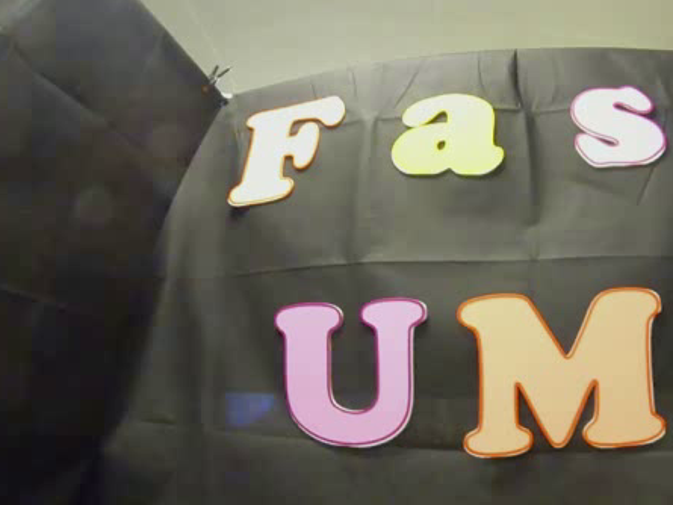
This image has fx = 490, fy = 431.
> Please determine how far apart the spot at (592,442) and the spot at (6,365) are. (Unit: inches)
37.4 in
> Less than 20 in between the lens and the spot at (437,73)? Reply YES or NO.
NO
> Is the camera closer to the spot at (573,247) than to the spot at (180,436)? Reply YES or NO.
YES
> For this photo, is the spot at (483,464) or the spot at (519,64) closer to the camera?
the spot at (483,464)
